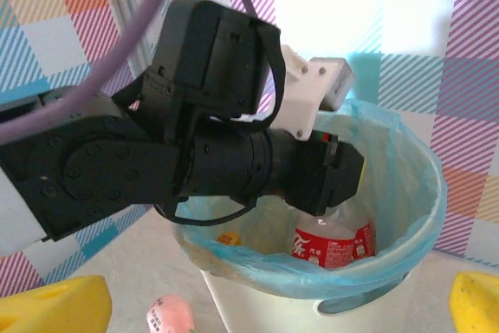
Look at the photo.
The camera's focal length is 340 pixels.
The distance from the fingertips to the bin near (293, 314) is 8 in.
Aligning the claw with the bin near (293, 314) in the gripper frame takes 1 in right and 6 in down.
